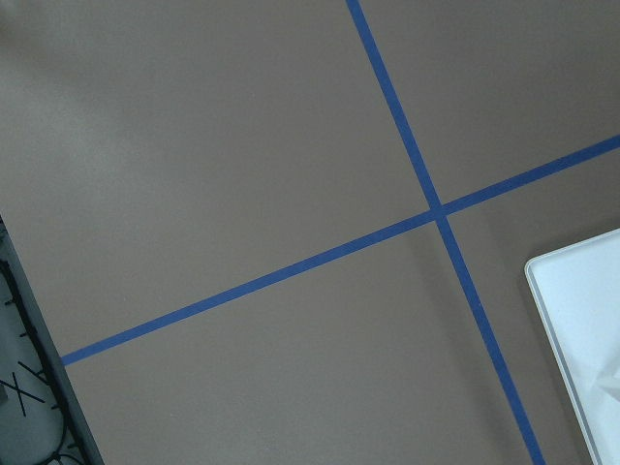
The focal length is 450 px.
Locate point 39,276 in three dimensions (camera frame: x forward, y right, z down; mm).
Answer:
(461, -278, 42)

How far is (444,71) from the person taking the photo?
1.287 ft

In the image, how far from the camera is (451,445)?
41.0 cm

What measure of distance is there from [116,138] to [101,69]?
0.069 meters

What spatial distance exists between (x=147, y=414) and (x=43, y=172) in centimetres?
26.5

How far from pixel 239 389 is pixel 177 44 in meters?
0.336

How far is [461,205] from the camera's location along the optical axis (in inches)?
15.62

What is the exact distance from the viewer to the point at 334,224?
16.30 inches

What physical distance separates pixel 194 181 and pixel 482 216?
267mm

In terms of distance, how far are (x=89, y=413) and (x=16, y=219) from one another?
0.698 feet

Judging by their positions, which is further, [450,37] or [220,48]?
[220,48]

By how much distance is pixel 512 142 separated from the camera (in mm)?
387

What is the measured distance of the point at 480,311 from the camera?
39.9 centimetres

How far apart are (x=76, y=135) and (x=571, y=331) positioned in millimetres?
496

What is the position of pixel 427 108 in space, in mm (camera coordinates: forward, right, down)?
(396, 103, -111)

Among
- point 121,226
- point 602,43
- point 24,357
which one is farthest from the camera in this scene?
point 24,357

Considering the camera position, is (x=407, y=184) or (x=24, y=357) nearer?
(x=407, y=184)

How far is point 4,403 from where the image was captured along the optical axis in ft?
4.353

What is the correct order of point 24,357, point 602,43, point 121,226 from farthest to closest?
point 24,357 → point 121,226 → point 602,43

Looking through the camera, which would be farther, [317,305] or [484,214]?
[317,305]

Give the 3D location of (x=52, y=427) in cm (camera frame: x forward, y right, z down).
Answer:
(131.0, -75.3, 56.3)

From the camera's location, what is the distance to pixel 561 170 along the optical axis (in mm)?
383

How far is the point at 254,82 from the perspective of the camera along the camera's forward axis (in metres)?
0.418
